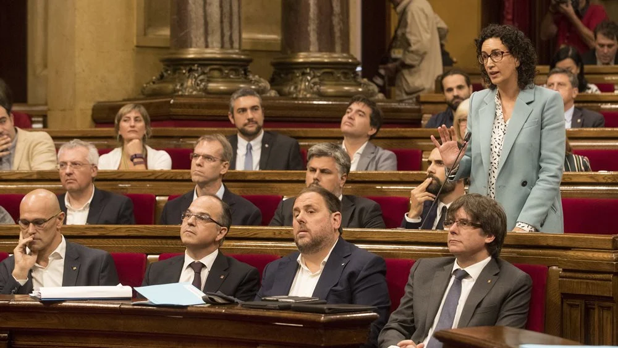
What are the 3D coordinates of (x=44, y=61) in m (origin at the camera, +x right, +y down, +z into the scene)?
(-1.91, -0.81, 15.29)

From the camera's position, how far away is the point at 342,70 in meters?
13.2

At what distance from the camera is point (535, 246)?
6199mm

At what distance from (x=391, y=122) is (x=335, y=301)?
6.81 m

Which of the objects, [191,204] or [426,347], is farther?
[191,204]

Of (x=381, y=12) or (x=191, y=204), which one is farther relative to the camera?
(x=381, y=12)

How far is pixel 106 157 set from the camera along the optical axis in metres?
10.6

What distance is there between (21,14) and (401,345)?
10.4m

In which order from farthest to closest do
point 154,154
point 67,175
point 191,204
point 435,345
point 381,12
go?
point 381,12 → point 154,154 → point 67,175 → point 191,204 → point 435,345

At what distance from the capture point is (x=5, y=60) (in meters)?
15.9

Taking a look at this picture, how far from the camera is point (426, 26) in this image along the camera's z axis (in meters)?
15.8

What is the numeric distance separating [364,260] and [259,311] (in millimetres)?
1265

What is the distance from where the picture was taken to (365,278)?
653 centimetres

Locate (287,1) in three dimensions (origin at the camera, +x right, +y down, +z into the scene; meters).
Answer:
(-0.14, -1.09, 13.41)

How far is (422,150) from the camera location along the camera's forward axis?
10.9 m

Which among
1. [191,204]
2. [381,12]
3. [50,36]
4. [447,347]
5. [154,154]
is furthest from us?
[381,12]

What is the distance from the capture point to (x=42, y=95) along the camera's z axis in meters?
15.2

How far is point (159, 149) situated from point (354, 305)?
6.08m

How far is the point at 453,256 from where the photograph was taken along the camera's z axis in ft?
21.5

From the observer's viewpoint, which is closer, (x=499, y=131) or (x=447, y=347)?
(x=447, y=347)

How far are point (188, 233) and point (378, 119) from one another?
3.24 m

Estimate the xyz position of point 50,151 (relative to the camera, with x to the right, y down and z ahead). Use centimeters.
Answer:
(-127, -11, 1046)

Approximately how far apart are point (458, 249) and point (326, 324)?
1017mm
